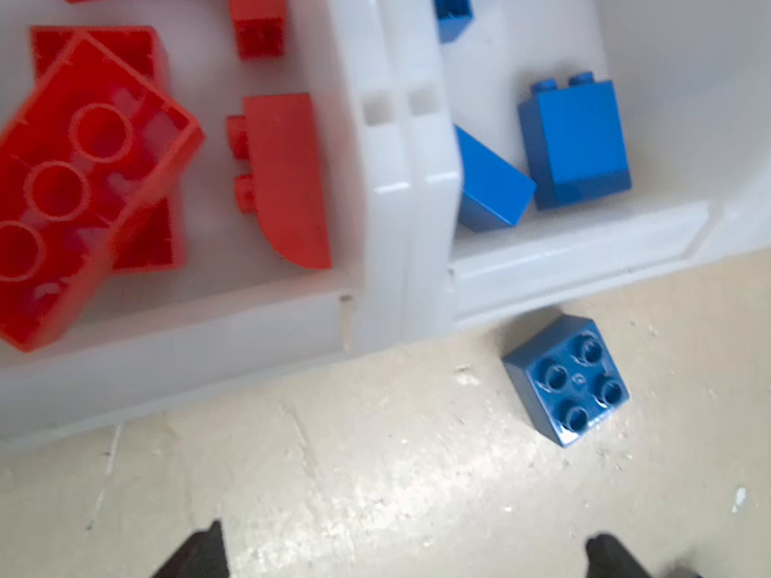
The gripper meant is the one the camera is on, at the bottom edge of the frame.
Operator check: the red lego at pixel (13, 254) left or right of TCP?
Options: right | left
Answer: left
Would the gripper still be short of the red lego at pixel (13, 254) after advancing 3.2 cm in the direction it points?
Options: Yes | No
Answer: Yes
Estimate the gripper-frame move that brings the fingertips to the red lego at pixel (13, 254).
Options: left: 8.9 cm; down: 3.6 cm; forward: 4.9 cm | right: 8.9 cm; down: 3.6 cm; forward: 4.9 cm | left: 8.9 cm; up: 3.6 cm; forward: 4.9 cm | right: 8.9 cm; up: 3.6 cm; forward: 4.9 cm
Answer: left: 8.9 cm; up: 3.6 cm; forward: 4.9 cm
